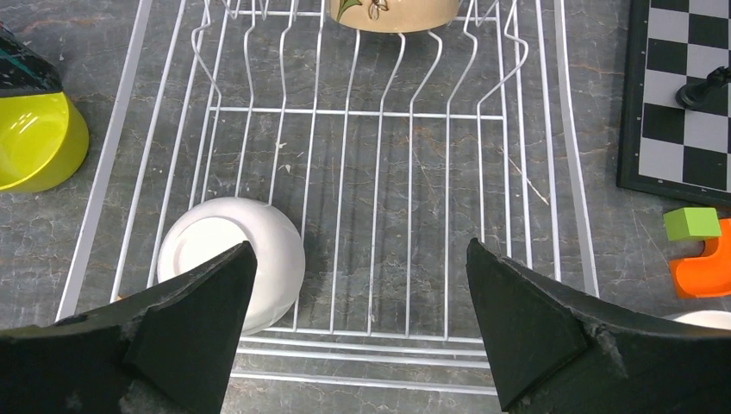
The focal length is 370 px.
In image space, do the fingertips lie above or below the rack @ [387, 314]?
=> Above.
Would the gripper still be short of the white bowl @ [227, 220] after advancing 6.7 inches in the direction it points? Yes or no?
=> No.
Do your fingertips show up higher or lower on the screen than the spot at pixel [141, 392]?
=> Higher.
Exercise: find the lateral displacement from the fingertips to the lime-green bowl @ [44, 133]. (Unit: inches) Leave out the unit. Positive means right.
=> -12.3
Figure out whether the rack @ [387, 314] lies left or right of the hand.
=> right
